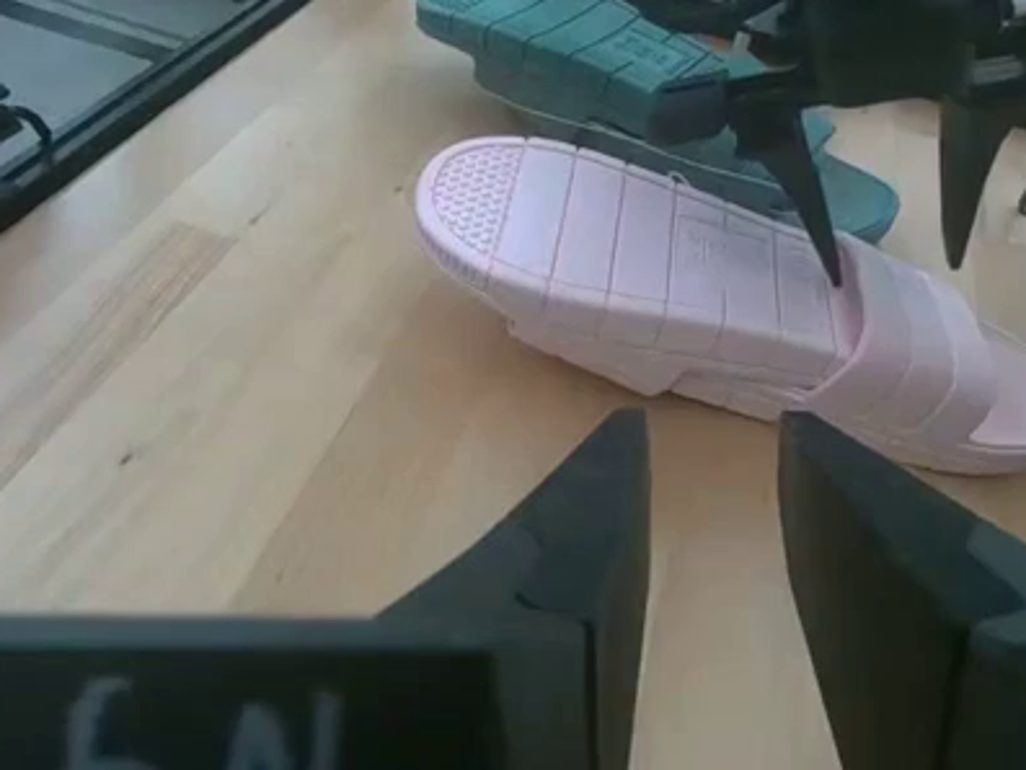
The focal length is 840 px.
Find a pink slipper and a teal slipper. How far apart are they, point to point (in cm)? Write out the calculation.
Pink slipper: at (701, 290), depth ≈ 35.6 cm
Teal slipper: at (603, 45), depth ≈ 48.8 cm
Difference across the image ≈ 15.5 cm
Depth difference = 48.8 - 35.6 = 13.2 cm
Distance = √(difference across the image² + depth difference²) = √(15.5² + 13.2²) = 20.4 cm
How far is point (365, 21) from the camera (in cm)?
58.0
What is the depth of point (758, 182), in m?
0.457
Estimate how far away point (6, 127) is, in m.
0.393
